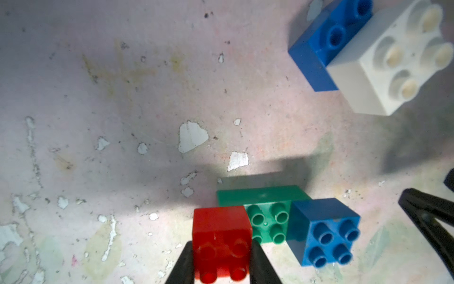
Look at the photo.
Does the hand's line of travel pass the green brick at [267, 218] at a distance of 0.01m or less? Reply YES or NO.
NO
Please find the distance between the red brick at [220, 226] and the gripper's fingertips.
Roughly 0.020m
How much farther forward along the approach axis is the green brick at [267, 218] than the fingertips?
Roughly 0.012m
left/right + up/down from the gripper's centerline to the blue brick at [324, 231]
Right: 0.055m, up: 0.014m
